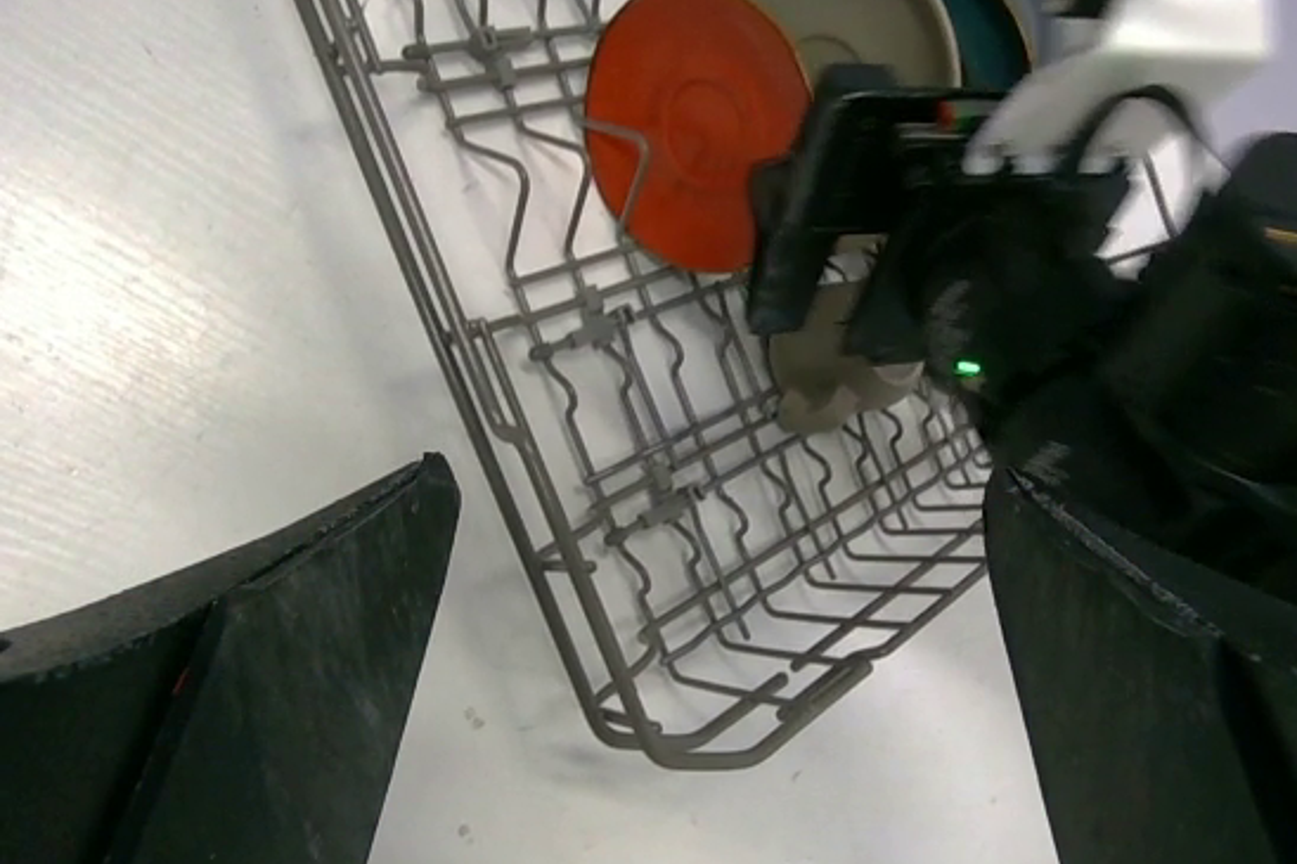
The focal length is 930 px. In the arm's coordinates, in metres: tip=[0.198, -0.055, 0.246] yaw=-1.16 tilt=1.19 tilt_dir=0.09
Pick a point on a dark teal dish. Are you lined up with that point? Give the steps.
Dark teal dish: pixel (985, 24)
Spot straight below the gripper: (329, 515)
Gap right in the picture: about 0.227 m
Gap up in the picture: about 0.225 m
Picture right, in the arm's axes = (cos(yaw), sin(yaw)) = (cos(-1.16), sin(-1.16)) = (0.399, -0.917)
Picture up, in the arm's axes = (-sin(yaw), cos(yaw)) = (0.917, 0.399)
Move = gap right * picture right + gap up * picture up = 0.227 * (0.399, -0.917) + 0.225 * (0.917, 0.399) = (0.297, -0.118) m
Target = tip + move = (0.198, -0.055) + (0.297, -0.118) = (0.495, -0.173) m
Distance to move = sqrt(0.297^2 + (-0.118)^2) = 0.320 m
Lined up (within 0.02 m)? 0.320 >= 0.02, so no
